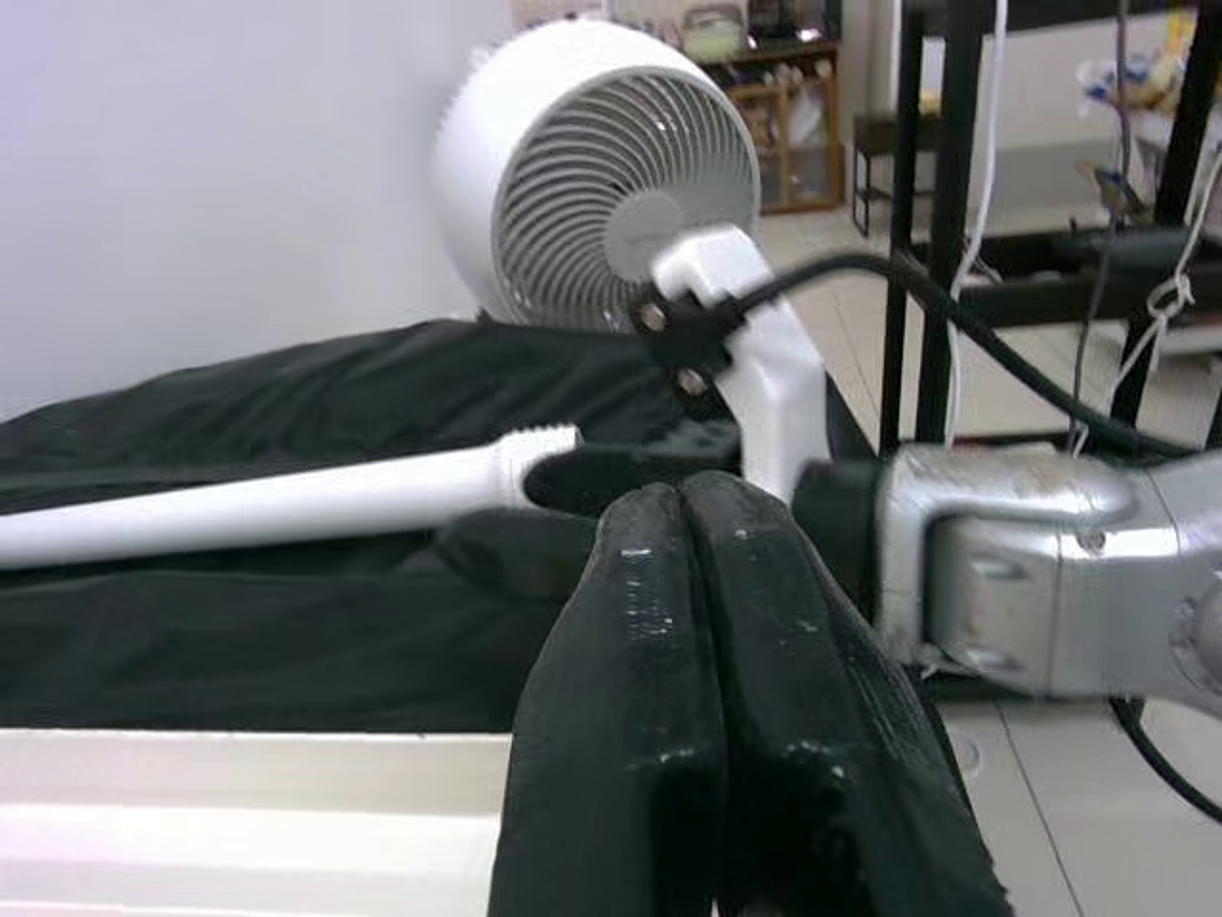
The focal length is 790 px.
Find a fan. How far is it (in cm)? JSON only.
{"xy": [590, 172], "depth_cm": 56.9}
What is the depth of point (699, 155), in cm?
58.6
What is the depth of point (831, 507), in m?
0.221
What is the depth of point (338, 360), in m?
0.511
